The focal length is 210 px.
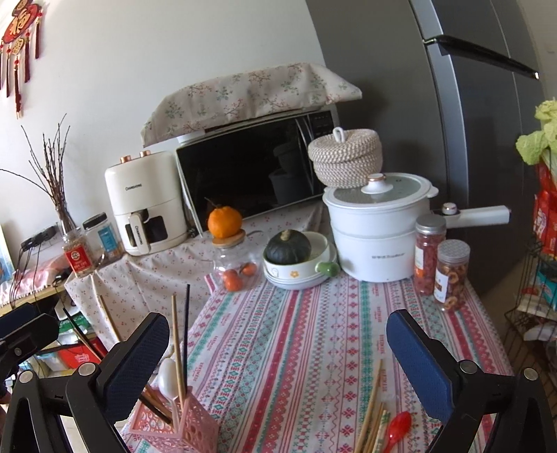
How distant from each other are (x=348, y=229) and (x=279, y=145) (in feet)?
1.115

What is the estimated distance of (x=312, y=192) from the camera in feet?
2.505

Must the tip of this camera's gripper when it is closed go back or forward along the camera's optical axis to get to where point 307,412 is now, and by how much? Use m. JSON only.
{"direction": "forward", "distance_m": 0.166}

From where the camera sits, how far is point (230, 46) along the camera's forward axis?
81.5 cm

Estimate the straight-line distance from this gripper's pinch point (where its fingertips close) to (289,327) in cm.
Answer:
36.7

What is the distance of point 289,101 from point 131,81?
26.16 inches

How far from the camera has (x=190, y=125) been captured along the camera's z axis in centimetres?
56.5

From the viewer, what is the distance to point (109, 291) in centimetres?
69.4

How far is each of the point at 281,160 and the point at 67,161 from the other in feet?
2.928

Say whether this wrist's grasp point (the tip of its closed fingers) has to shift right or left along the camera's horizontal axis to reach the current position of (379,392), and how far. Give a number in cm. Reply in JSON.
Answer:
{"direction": "right", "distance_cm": 13.8}

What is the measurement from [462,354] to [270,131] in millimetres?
671

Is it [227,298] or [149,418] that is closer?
[149,418]

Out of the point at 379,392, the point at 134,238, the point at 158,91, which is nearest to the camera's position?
the point at 379,392

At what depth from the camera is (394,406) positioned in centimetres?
26.3

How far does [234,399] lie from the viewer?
33.8cm

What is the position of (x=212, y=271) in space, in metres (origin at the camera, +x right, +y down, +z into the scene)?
(-0.212, 0.118, 0.786)

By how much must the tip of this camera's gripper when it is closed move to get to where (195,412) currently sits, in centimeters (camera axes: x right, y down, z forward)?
(-10.3, 18.0, 11.7)

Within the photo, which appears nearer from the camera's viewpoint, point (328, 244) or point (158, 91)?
point (328, 244)

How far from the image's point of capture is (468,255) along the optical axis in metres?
0.331

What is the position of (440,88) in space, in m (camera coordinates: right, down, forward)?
(0.392, -0.357, 0.465)

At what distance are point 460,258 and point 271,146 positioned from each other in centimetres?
54.5

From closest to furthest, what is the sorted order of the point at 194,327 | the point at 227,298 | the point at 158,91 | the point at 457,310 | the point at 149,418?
the point at 149,418
the point at 457,310
the point at 194,327
the point at 227,298
the point at 158,91

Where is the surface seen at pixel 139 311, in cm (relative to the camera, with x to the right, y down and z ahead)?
(-46.5, 25.6, 73.8)

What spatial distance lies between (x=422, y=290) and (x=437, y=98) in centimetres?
46.6

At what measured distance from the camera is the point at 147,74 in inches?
30.11

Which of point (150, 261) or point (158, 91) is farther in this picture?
point (158, 91)

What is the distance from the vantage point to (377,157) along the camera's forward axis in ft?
1.703
